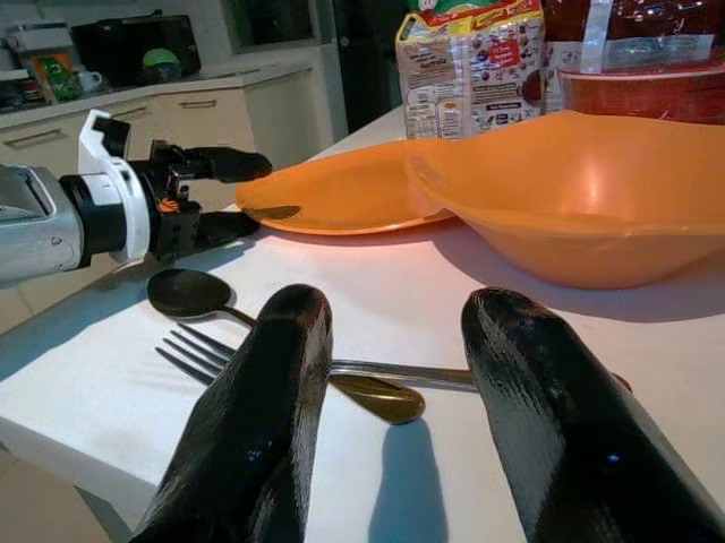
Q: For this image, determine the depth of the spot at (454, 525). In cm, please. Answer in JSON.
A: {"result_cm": 13.2}
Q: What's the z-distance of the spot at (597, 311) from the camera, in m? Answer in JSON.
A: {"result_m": 0.212}
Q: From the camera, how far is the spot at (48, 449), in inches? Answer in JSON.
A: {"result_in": 7.5}
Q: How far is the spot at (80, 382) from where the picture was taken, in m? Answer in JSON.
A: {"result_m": 0.214}
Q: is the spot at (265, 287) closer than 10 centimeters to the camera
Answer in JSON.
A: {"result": false}
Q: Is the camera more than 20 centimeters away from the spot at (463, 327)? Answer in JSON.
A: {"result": false}
